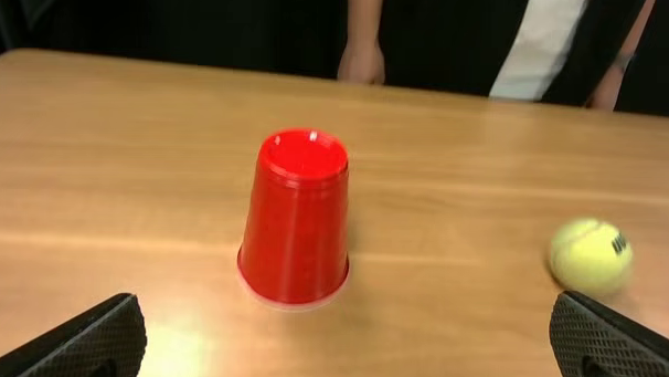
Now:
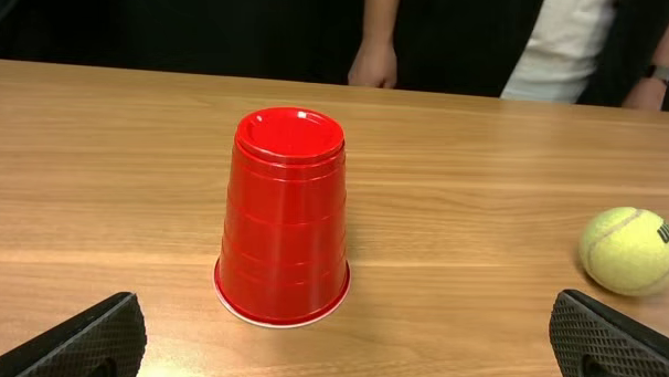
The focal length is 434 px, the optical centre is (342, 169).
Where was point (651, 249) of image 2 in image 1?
[606, 257]
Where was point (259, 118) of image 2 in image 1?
[278, 140]
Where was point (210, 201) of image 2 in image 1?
[233, 195]
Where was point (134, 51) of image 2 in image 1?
[159, 43]
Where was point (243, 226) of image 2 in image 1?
[263, 228]
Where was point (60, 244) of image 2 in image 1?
[108, 231]
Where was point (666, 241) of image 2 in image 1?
[618, 252]
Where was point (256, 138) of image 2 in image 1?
[275, 158]
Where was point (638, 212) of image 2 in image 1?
[598, 224]
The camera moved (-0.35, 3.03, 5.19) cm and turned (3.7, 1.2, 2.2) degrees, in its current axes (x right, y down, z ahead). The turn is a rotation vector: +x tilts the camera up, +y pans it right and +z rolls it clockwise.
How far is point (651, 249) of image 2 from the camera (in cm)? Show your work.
In image 1: (606, 257)
Lens distortion: small
Corrected for the turn = (606, 257) rotated by (-3.7, -1.2, -2.2) degrees = (601, 275)
Shift in x = 601 - 651 = -50 px
Pixels from centre = 601 - 342 = 259 px
Depth = (focal length * move right - pixels from centre * move ahead) / shift = (434 * (-0.35) - 259 * 5.19) / (-50) = (-151.9 - 1344.21) / (-50) = -1496.11 / (-50) = 29.9 cm
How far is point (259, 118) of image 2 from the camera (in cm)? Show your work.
In image 1: (278, 140)
Lens distortion: small
Corrected for the turn = (278, 140) rotated by (-3.7, -1.2, -2.2) degrees = (268, 171)
Shift in y = 171 - 118 = 53 px
Pixels from centre = 171 - 169 = 2 px
Depth = (focal length * move down - pixels from centre * move ahead) / shift = (434 * 3.03 - 2 * 5.19) / 53 = (1315.02 - 10.38) / 53 = 1304.64 / 53 = 24.6 cm
